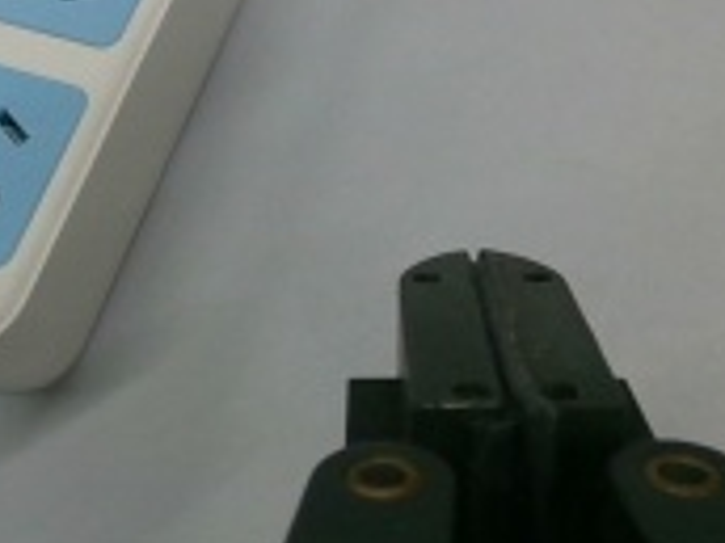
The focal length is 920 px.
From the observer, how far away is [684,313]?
16.6 cm

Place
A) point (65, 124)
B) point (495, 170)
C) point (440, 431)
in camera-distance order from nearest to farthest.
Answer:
point (440, 431) → point (65, 124) → point (495, 170)

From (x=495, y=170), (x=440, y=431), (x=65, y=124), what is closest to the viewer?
(x=440, y=431)

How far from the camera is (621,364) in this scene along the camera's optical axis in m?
0.164

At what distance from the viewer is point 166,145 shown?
6.97 inches

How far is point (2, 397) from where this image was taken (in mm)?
169

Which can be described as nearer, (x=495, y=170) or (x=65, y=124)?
(x=65, y=124)

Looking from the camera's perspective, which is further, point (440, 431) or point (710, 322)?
point (710, 322)

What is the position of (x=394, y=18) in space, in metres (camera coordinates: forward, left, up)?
(0.192, -0.007, 0.053)

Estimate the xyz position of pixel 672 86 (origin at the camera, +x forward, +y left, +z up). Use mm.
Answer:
(183, -63, 38)

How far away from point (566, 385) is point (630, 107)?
113mm

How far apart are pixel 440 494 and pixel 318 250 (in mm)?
109

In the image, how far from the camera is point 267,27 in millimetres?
193

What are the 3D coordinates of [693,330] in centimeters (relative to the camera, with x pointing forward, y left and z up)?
(16.5, -6.1, -1.1)

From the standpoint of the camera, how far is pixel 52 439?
0.543 ft

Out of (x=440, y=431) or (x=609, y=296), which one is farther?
(x=609, y=296)

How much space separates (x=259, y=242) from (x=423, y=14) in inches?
2.38

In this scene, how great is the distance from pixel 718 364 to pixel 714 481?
9.9cm

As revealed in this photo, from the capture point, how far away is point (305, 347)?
0.169 meters

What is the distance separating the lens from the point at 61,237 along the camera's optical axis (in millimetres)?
149

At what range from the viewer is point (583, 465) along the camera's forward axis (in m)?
0.079

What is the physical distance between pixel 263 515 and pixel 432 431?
85 millimetres

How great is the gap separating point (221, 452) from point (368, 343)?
33mm
